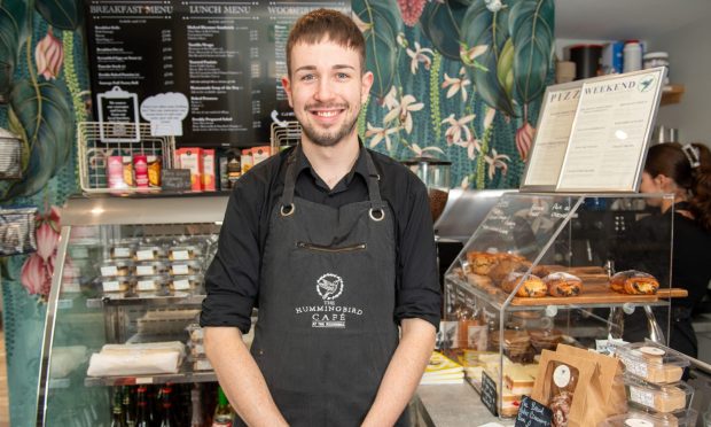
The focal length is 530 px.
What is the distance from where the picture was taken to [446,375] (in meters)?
2.02

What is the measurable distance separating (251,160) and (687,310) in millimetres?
2444

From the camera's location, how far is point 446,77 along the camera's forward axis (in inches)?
131

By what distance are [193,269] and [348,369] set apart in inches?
47.5

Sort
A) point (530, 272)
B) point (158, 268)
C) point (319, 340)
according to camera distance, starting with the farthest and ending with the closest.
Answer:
point (158, 268)
point (530, 272)
point (319, 340)

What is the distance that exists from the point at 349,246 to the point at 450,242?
1.54 metres

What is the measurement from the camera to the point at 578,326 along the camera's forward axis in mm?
2037

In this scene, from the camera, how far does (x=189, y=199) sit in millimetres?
2234

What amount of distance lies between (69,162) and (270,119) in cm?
119

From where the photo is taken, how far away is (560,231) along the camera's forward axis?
1.79 metres

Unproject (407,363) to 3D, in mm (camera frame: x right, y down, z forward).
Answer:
(141, 405, 1422)

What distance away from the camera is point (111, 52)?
2.98 m

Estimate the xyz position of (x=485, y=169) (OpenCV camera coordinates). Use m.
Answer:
(0.84, -0.29, 3.41)

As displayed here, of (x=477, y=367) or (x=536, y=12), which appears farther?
(x=536, y=12)

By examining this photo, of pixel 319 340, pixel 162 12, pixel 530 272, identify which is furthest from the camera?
pixel 162 12

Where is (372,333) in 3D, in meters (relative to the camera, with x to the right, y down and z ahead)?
(0.05, 0.33, 1.44)

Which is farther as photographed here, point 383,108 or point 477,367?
point 383,108

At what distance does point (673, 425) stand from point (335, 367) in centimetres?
93

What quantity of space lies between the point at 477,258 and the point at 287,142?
1.46 metres

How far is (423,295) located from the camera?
1463 mm

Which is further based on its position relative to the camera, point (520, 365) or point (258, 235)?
point (520, 365)

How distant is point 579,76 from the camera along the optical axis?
12.5 feet

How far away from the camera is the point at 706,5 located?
3580 millimetres
